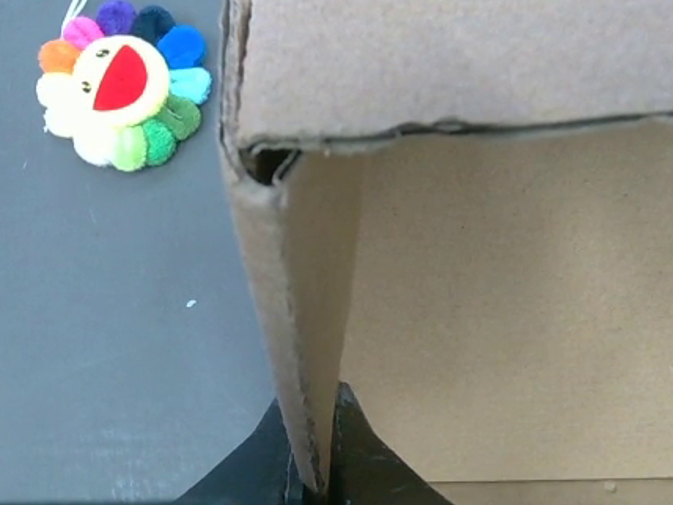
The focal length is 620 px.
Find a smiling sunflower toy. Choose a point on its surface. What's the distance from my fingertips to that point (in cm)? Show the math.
Where the fingertips would meet: at (318, 398), depth ~ 14.9 cm
Smiling sunflower toy: at (123, 85), depth ~ 24.8 cm
Ahead = object depth - fingertip depth = 24.8 - 14.9 = 9.9 cm
Right of the fingertips ~ -7.8 cm
Down from the fingertips ~ -11.4 cm
Straight-line distance = sqrt(ahead**2 + right**2 + down**2) = sqrt(9.9**2 + (-7.8)**2 + (-11.4)**2) = 17.0 cm
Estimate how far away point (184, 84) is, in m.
0.254
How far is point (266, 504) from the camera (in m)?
0.078
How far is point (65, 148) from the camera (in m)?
0.266
